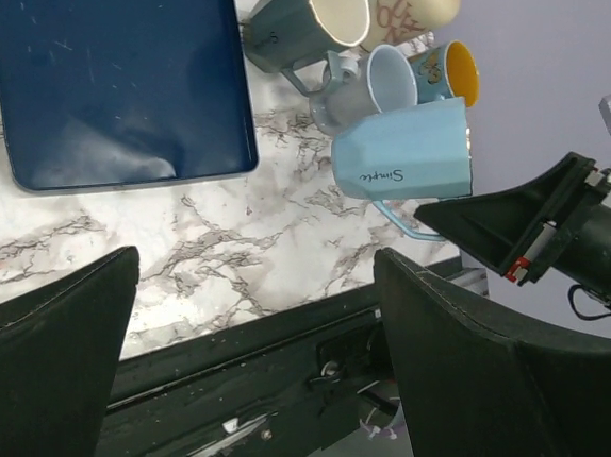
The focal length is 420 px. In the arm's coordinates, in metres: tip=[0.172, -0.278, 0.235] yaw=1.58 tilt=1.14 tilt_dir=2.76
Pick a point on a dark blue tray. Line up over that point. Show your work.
Dark blue tray: pixel (115, 39)
Going straight down, the gripper lands at: (80, 259)
Offset right in the image ~ 0.017 m
Offset up in the image ~ 0.184 m
Image right, in the arm's axes = (cos(yaw), sin(yaw)) = (cos(1.58), sin(1.58)) = (-0.009, 1.000)
Image up, in the arm's axes = (-sin(yaw), cos(yaw)) = (-1.000, -0.009)
Move = offset right * image right + offset up * image up = 0.017 * (-0.009, 1.000) + 0.184 * (-1.000, -0.009) = (-0.184, 0.015) m
New position = tip + move = (0.172, -0.278) + (-0.184, 0.015) = (-0.012, -0.263) m
Distance to move = sqrt((-0.184)**2 + 0.015**2) = 0.185 m
Already lined up (within 0.02 m)? 0.185 >= 0.02, so no
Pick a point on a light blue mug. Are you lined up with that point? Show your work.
Light blue mug: pixel (409, 153)
Going straight down, the gripper lands at: (80, 259)
Offset right in the image ~ 0.195 m
Offset up in the image ~ 0.081 m
Image right, in the arm's axes = (cos(yaw), sin(yaw)) = (cos(1.58), sin(1.58)) = (-0.009, 1.000)
Image up, in the arm's axes = (-sin(yaw), cos(yaw)) = (-1.000, -0.009)
Move = offset right * image right + offset up * image up = 0.195 * (-0.009, 1.000) + 0.081 * (-1.000, -0.009) = (-0.083, 0.194) m
New position = tip + move = (0.172, -0.278) + (-0.083, 0.194) = (0.089, -0.084) m
Distance to move = sqrt((-0.083)**2 + 0.194**2) = 0.211 m
Lined up (within 0.02 m)? 0.211 >= 0.02, so no
